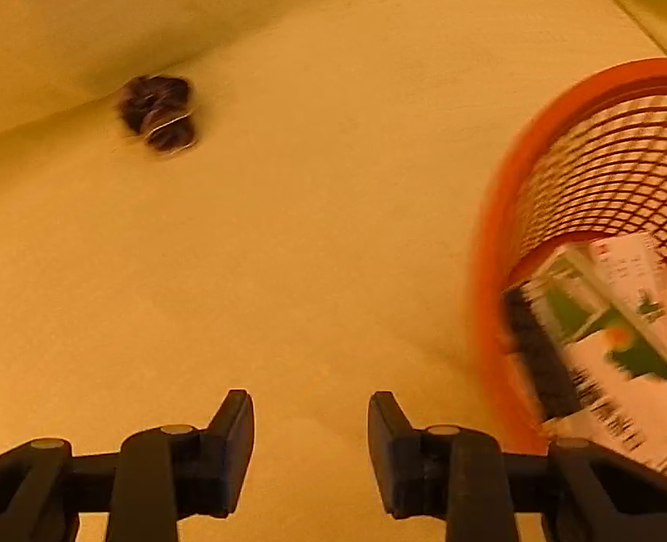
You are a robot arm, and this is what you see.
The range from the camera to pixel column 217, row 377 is 0.347 metres.
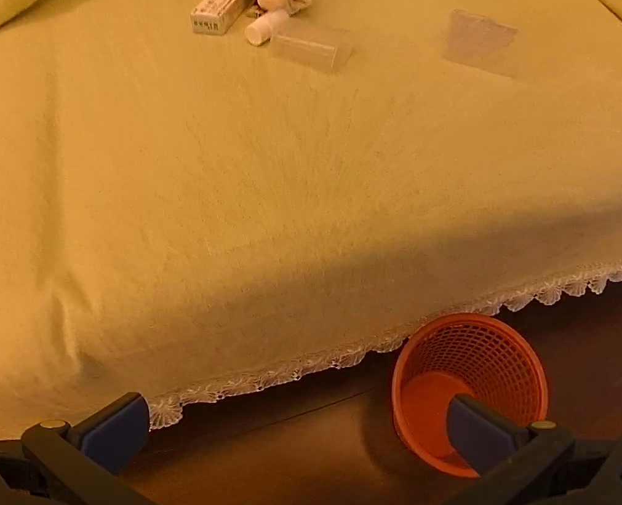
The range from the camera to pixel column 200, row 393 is 0.496 metres.
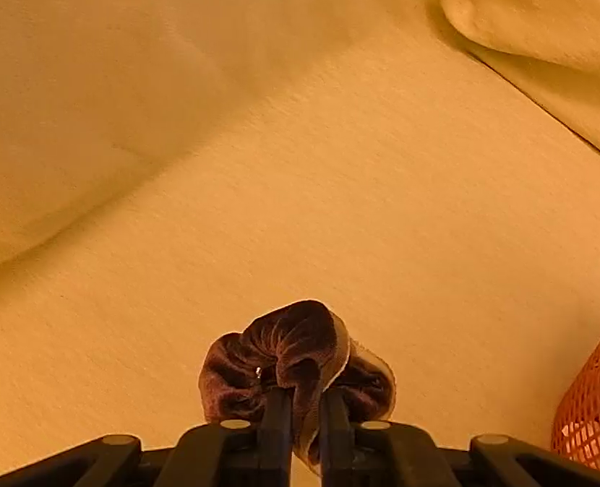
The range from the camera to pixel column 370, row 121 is 0.499 metres.
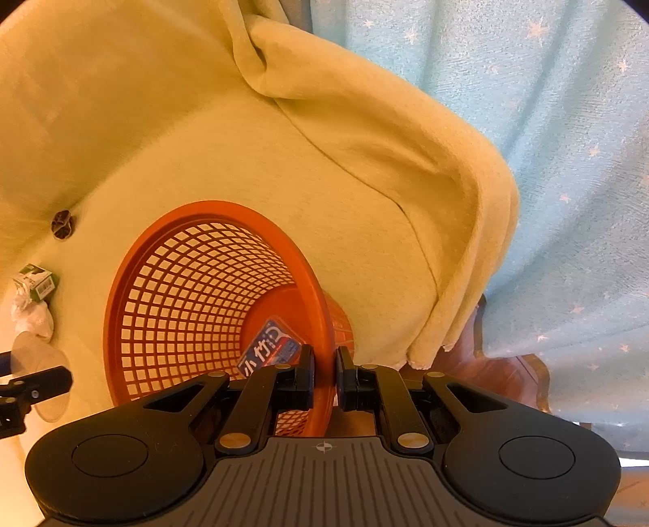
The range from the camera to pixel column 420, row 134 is 0.292 metres.
